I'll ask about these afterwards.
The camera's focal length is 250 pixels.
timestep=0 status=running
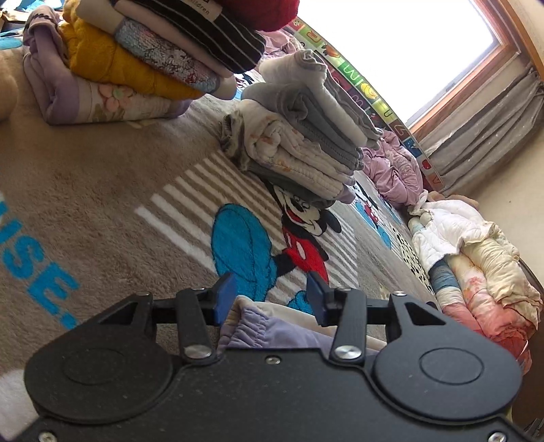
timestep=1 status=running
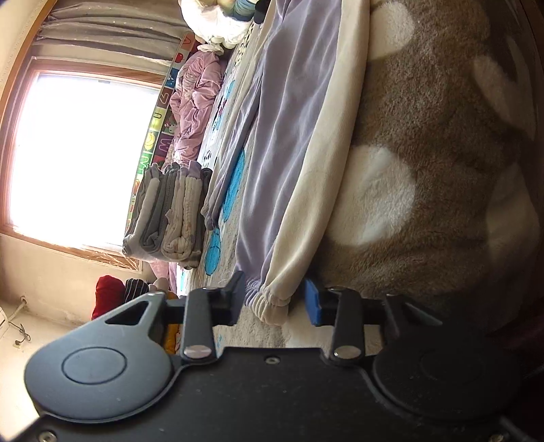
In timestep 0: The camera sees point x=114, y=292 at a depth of 130 mm.
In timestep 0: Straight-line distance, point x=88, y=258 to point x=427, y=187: 2040 mm.
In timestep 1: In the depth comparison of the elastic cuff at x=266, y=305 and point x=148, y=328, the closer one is point x=148, y=328.
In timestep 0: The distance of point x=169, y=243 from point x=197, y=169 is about 119 mm.
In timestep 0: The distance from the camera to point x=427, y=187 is 1674 mm.
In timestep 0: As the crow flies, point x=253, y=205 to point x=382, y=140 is 1453 mm.
